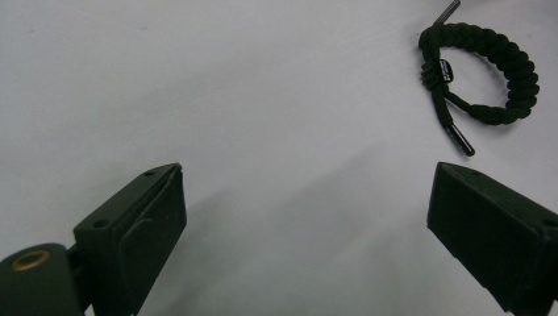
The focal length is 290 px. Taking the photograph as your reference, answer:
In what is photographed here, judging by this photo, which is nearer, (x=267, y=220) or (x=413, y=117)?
(x=267, y=220)

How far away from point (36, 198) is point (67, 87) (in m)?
0.05

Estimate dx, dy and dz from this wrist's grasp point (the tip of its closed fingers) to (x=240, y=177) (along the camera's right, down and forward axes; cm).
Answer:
(-2.7, 0.2, 0.9)

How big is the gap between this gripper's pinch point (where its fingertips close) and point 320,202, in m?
0.02

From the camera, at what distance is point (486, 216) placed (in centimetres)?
7.0

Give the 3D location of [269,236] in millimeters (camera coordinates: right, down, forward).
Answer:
(-3, 31, 113)

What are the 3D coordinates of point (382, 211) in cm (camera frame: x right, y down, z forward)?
(4.5, 2.3, 12.3)

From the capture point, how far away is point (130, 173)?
0.12 metres

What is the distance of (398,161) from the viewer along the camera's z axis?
0.14 metres

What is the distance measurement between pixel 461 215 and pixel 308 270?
5.7 cm

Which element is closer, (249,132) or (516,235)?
(516,235)

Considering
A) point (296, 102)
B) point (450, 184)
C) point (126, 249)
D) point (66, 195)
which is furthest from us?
point (296, 102)

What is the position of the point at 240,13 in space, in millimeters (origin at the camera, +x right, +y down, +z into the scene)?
(-22, -83, 163)

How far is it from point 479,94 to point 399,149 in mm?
66

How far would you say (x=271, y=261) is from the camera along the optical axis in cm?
10.9

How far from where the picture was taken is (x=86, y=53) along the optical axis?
14.0 cm

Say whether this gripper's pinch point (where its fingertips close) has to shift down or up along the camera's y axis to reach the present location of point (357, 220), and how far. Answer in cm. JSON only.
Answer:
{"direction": "down", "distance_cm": 2.0}

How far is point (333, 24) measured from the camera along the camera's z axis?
168 millimetres

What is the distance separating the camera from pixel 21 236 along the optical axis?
0.338ft

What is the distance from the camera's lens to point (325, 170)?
0.419 ft

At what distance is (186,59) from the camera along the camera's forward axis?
14.5 cm

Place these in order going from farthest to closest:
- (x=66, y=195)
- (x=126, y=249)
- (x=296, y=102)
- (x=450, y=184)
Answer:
1. (x=296, y=102)
2. (x=66, y=195)
3. (x=450, y=184)
4. (x=126, y=249)

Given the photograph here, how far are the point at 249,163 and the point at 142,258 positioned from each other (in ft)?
0.21

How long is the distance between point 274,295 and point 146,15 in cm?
15.5

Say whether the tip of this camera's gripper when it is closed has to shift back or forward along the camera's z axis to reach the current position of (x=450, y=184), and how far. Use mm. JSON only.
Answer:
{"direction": "back", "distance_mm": 30}

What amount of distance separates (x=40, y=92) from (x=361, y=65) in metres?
0.16

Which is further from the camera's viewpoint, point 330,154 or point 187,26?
point 187,26
